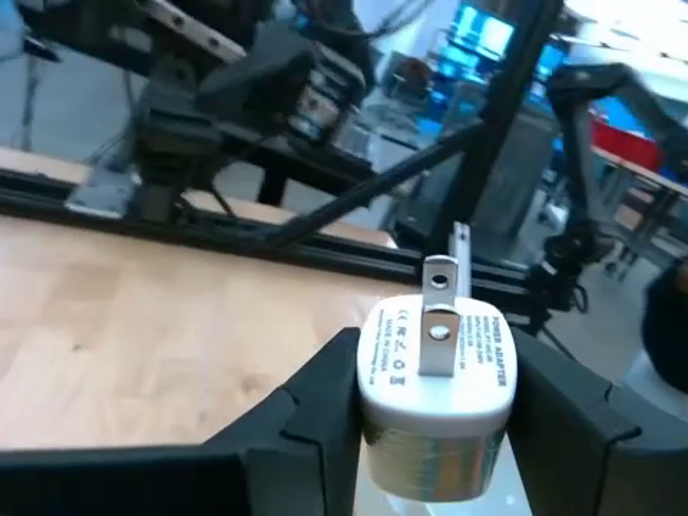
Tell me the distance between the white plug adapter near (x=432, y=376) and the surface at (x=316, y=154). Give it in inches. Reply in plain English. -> distance from the white plug adapter near (x=432, y=376) to the surface at (x=316, y=154) is roughly 29.1 in
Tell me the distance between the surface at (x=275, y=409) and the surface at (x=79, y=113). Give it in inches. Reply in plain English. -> distance from the surface at (x=275, y=409) to the surface at (x=79, y=113) is roughly 147.8 in
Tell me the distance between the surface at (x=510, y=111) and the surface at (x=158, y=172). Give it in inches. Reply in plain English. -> distance from the surface at (x=510, y=111) to the surface at (x=158, y=172) is roughly 16.3 in
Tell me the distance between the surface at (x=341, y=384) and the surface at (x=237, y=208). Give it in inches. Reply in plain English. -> distance from the surface at (x=341, y=384) to the surface at (x=237, y=208) is roughly 24.3 in
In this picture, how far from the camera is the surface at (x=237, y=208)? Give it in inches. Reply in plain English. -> The distance between the lens and the surface at (x=237, y=208) is 26.4 in.
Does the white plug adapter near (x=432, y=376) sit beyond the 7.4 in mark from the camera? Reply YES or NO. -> NO
